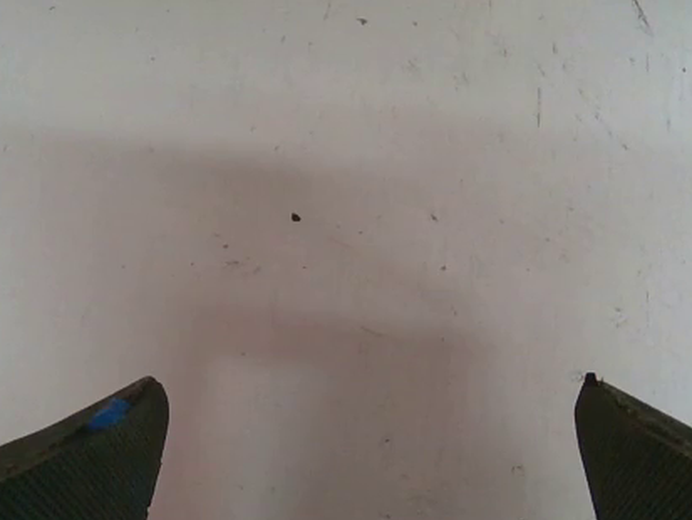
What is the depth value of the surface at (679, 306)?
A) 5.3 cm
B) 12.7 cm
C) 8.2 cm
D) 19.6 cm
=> D
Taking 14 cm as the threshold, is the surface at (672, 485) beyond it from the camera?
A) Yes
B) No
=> B
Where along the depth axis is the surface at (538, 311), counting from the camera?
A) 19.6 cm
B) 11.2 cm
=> A
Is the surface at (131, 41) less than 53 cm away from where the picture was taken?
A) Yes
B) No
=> A
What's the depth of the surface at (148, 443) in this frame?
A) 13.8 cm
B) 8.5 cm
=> A
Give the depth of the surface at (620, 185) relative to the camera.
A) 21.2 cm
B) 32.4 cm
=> A
